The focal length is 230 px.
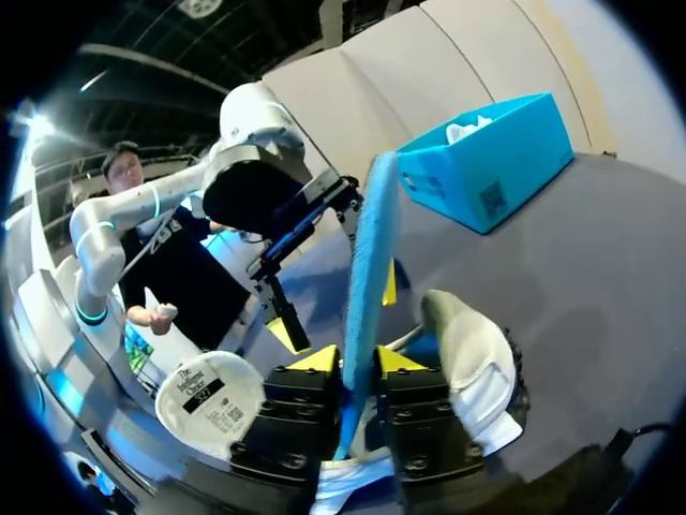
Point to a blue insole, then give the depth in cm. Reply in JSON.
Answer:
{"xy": [370, 248], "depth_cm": 7.9}

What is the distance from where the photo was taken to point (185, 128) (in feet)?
11.177

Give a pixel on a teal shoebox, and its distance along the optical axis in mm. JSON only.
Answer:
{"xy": [482, 172], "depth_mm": 255}

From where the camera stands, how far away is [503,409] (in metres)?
0.089

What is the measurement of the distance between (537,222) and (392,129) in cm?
168.7

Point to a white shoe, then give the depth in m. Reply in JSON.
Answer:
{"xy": [476, 370], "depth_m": 0.083}

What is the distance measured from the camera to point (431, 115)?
1480 mm

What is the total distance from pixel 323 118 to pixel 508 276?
63.37 inches

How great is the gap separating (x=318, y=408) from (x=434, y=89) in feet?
6.602

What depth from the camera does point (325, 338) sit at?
0.348 meters

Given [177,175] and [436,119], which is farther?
[436,119]

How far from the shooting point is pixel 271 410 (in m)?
0.064

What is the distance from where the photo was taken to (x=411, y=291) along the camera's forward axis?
311mm

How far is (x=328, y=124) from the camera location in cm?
138.6

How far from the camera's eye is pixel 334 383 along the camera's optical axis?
8.7 centimetres

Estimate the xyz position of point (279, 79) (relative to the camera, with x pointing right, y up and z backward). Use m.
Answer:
(-0.565, 1.324, -1.151)

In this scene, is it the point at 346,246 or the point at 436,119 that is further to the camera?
the point at 436,119

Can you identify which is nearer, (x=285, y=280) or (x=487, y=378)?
(x=487, y=378)

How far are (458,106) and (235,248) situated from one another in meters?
2.296

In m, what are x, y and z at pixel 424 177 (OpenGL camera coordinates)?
(0.122, 0.157, -0.378)
